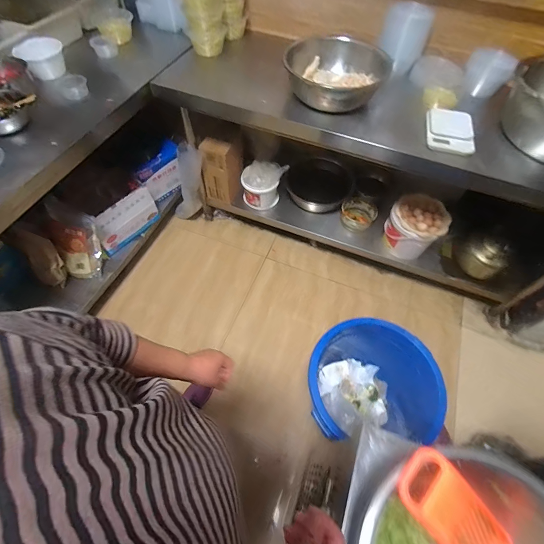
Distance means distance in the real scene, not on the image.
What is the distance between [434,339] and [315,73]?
1.35 meters

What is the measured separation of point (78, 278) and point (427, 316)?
180.1cm

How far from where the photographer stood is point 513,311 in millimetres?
1463

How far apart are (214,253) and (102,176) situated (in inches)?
26.91

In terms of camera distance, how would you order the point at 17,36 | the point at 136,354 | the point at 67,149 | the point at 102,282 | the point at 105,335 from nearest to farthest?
the point at 105,335, the point at 136,354, the point at 67,149, the point at 17,36, the point at 102,282

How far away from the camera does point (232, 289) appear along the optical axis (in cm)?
167.8

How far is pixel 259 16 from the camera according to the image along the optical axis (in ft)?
4.71

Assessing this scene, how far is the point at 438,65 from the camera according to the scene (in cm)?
122.8

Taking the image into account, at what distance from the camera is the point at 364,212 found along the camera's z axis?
169.4cm

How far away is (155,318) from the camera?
160.7cm

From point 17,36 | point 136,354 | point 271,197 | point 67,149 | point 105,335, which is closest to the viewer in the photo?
point 105,335

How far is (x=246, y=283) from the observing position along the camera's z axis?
5.565 ft

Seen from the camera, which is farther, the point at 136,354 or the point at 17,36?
the point at 17,36

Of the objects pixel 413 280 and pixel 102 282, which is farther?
pixel 413 280

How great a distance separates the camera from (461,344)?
1.62 metres

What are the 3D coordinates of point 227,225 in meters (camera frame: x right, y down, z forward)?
(-0.282, -0.299, 1.944)

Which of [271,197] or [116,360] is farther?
[271,197]

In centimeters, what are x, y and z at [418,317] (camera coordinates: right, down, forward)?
(78.7, 24.7, 163.5)

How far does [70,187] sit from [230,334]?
100.1cm

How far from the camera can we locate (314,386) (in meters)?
1.00

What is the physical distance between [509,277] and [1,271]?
7.601ft

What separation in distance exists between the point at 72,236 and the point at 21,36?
751 mm

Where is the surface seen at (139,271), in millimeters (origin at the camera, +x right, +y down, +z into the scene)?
(-755, -4, 1736)
